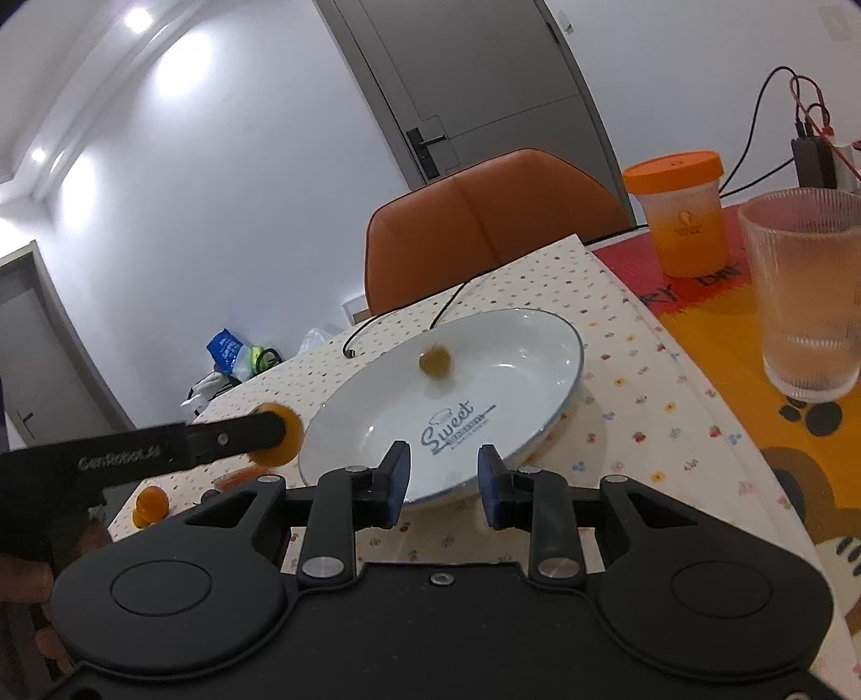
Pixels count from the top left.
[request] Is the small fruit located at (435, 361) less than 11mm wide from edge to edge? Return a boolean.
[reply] false
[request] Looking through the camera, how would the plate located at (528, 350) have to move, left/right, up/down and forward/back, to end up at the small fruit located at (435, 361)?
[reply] left 70mm; down 9mm; forward 39mm
